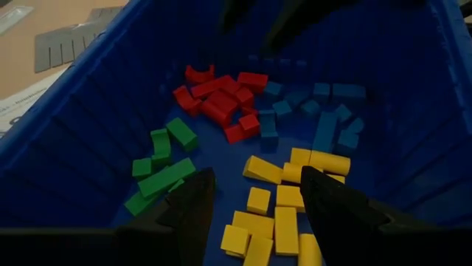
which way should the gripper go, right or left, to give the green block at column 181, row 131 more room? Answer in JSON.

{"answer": "right"}

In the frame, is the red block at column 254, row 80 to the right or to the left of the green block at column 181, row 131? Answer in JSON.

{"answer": "right"}

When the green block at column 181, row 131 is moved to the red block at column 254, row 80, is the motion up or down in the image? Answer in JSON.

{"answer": "up"}

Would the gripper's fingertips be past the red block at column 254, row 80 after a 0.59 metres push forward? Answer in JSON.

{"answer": true}

